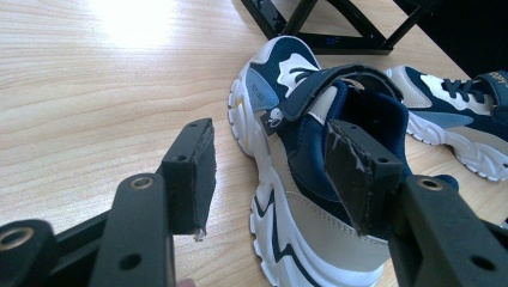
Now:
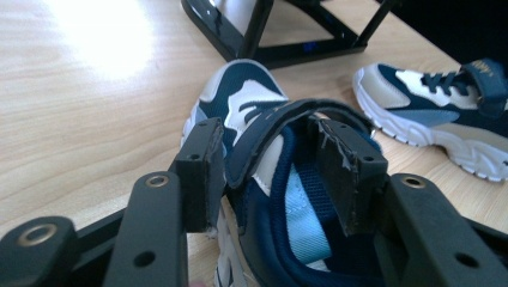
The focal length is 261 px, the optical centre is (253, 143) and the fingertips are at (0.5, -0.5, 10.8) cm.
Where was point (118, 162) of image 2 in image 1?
[177, 102]
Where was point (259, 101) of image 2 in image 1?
[306, 68]
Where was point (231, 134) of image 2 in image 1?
[284, 89]
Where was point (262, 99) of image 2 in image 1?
[308, 68]
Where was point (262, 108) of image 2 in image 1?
[310, 73]
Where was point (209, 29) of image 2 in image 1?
[255, 7]
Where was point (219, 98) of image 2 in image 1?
[271, 63]
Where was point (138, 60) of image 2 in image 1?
[194, 24]
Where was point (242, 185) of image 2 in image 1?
[299, 119]
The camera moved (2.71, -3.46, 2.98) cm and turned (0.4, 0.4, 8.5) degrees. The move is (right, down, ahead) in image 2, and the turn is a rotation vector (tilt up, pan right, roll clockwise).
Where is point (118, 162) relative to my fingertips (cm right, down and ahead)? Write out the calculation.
Same point in image 1: (177, 102)
Lens distortion: small
Corrected for the turn = (177, 102) rotated by (-0.4, -0.4, -8.5) degrees = (170, 116)
Shift in x = 170 - 118 = 52 px
Pixels from centre = 170 - 253 = -83 px
Depth = (focal length * move right - pixels from centre * move ahead) / shift = (261 * 2.71 - (-83) * 2.98) / 52 = (707.31 - (-247.34)) / 52 = 954.65 / 52 = 18.4 cm
Right of the camera = (x - centre x) * depth / focal length = (118 - 253) * 18.4 / 261 = -9.5 cm
Down from the camera = (y - centre y) * depth / focal length = (162 - 143) * 18.4 / 261 = 1.3 cm
From the fingertips = (right, down, depth) - fingertips = (-9.5, 1.3, 18.4) - (0.5, -0.5, 10.8) = (-10.0, 1.8, 7.6) cm
Between the fingers? no
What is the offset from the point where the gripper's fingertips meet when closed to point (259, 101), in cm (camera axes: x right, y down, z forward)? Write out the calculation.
Same point in image 1: (306, 68)
Lens distortion: small
Corrected for the turn = (306, 68) rotated by (-0.4, -0.4, -8.5) degrees = (293, 63)
Shift in y = 63 - 101 = -38 px
Pixels from centre = 63 - 143 = -80 px
Depth = (focal length * move down - pixels from centre * move ahead) / shift = (261 * (-3.46) - (-80) * 2.98) / (-38) = (-903.06 - (-238.4)) / (-38) = -664.66 / (-38) = 17.5 cm
Right of the camera = (x - centre x) * depth / focal length = (259 - 253) * 17.5 / 261 = 0.4 cm
Down from the camera = (y - centre y) * depth / focal length = (101 - 143) * 17.5 / 261 = -2.8 cm
From the fingertips = (right, down, depth) - fingertips = (0.4, -2.8, 17.5) - (0.5, -0.5, 10.8) = (-0.1, -2.3, 6.7) cm
Between the fingers? no
